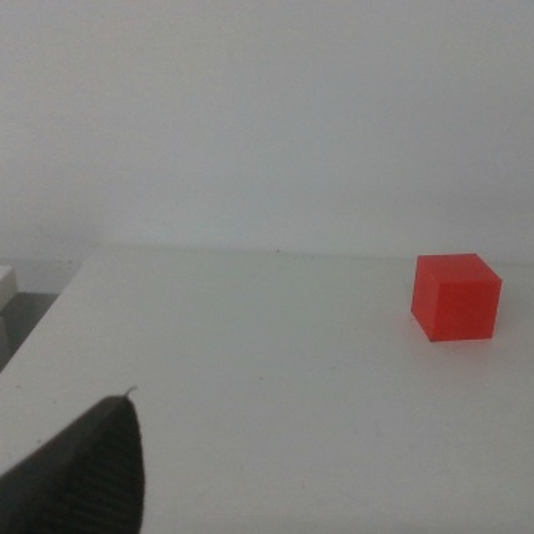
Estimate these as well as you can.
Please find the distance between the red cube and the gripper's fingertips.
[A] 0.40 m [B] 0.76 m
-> [A]
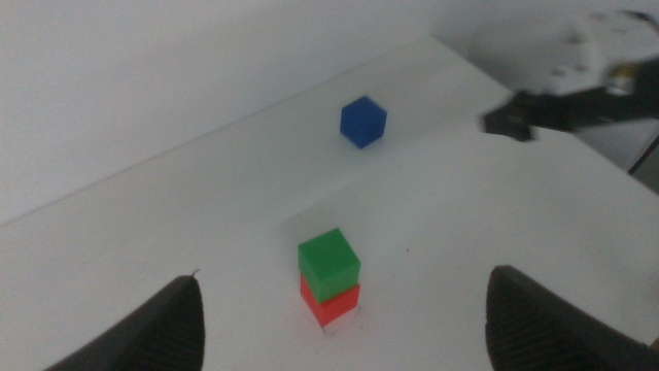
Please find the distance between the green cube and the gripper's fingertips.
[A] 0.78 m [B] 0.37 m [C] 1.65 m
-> [B]
